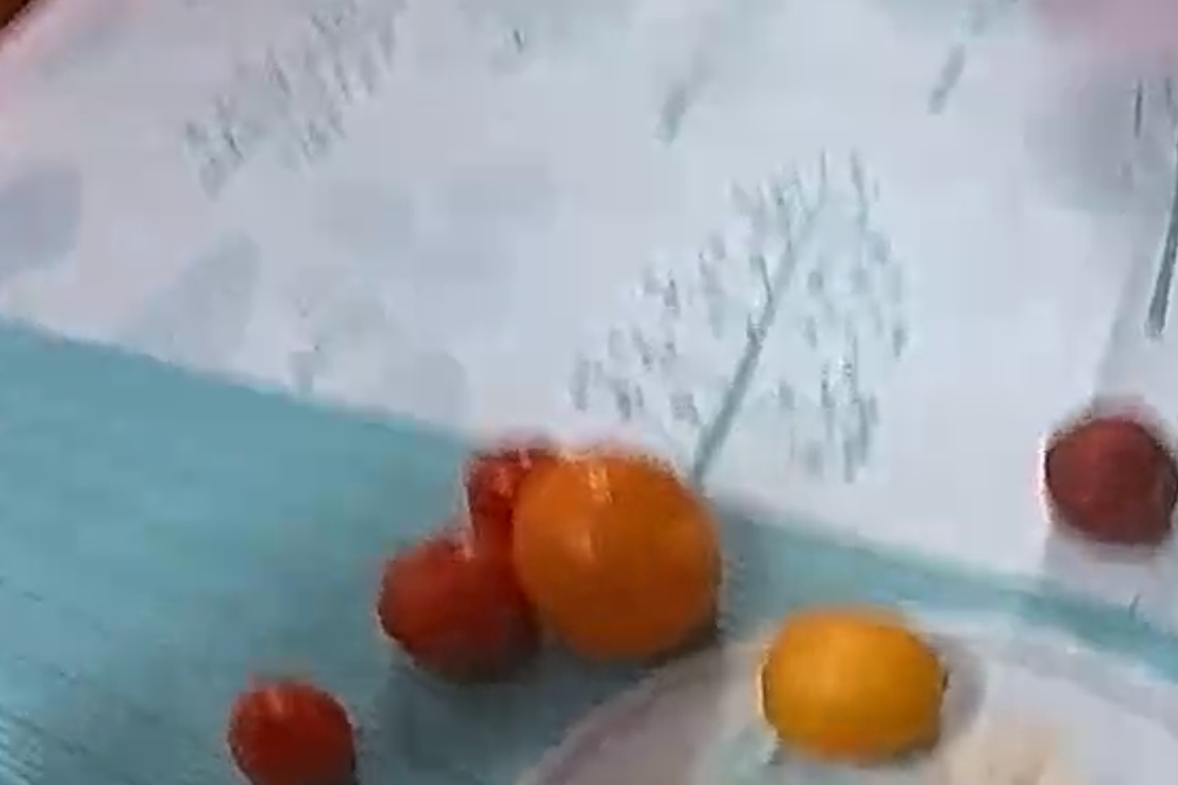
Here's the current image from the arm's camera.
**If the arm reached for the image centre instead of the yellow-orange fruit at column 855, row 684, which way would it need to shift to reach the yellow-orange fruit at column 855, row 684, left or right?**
right

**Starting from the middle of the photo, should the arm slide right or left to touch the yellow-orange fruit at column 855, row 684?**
right

